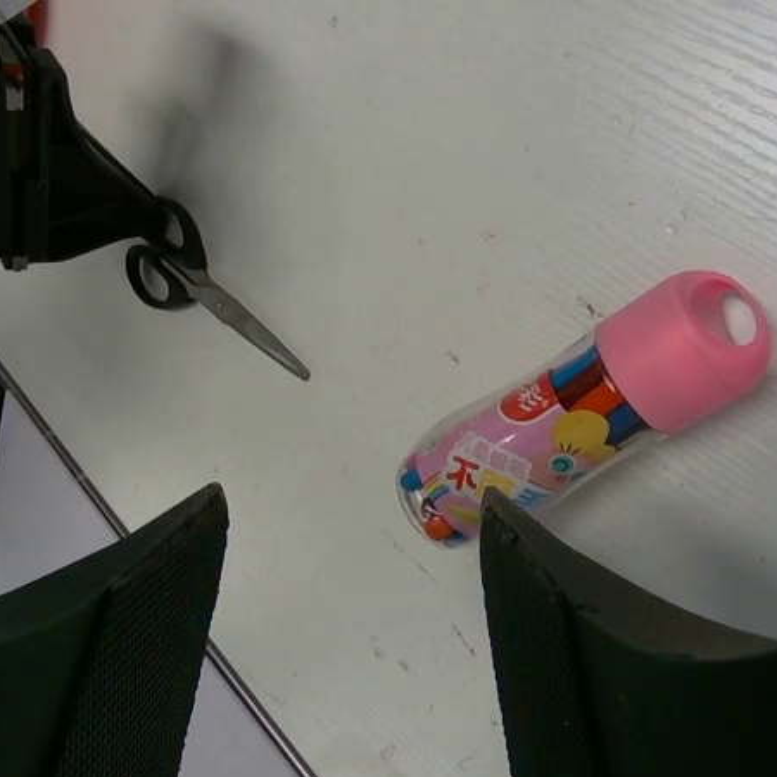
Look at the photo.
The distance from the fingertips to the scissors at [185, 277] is 27.5 centimeters.
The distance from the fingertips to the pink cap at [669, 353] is 10.8 centimeters.
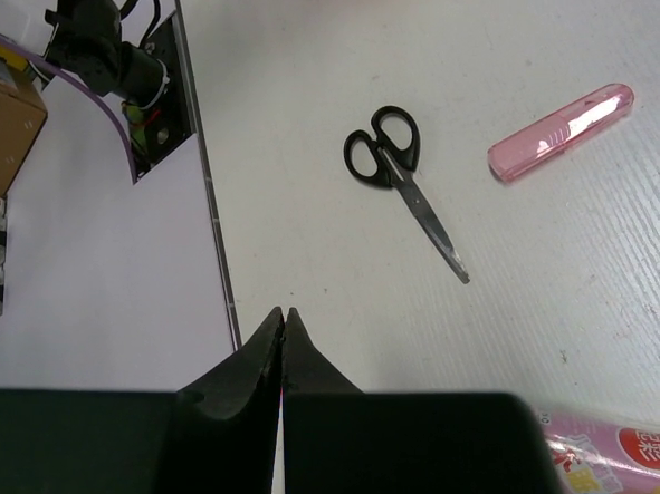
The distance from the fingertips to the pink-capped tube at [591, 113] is 24.6 centimeters.
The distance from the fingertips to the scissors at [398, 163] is 23.4 centimeters.
